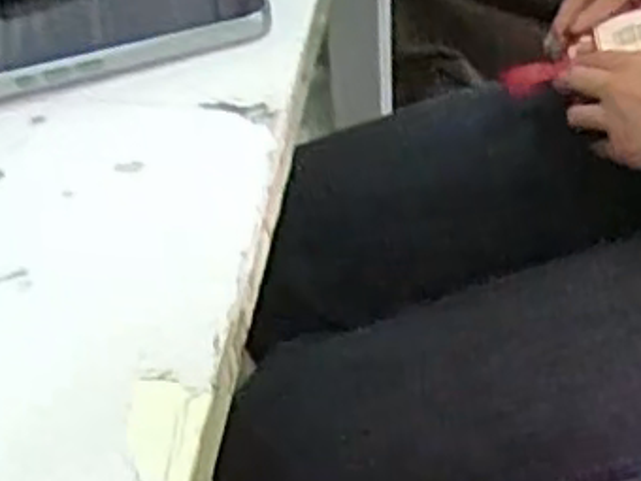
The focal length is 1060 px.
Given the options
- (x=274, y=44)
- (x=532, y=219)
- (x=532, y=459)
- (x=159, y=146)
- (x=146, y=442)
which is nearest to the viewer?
(x=146, y=442)

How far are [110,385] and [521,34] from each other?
0.918 m

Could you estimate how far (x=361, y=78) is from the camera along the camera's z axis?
3.971 feet

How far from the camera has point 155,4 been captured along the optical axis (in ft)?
1.828

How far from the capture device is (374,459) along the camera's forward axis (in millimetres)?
638

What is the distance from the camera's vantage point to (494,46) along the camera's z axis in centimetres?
120.9

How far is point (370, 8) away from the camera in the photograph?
1.117 m

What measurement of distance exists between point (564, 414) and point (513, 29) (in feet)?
2.202

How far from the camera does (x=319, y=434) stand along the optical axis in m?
0.643

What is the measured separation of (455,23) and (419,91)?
0.108 meters

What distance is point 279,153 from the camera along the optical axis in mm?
448

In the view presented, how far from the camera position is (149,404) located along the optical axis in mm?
355

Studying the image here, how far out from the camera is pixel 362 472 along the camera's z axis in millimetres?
639

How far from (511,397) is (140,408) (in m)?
0.315

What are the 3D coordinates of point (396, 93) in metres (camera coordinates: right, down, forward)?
(0.091, -0.175, 1.252)

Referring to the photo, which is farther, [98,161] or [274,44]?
[274,44]

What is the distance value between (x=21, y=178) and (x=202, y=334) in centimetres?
12.0

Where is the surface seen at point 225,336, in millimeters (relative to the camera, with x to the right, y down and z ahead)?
(-32, 33, 373)

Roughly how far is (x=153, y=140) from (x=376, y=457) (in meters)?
0.271

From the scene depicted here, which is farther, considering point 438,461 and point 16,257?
point 438,461

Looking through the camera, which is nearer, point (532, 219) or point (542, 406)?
point (542, 406)

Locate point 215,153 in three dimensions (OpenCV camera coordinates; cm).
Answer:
(-4.3, -3.6, 44.9)

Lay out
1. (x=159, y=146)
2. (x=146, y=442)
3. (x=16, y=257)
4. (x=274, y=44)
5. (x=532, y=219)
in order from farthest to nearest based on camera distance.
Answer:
(x=532, y=219) → (x=274, y=44) → (x=159, y=146) → (x=16, y=257) → (x=146, y=442)
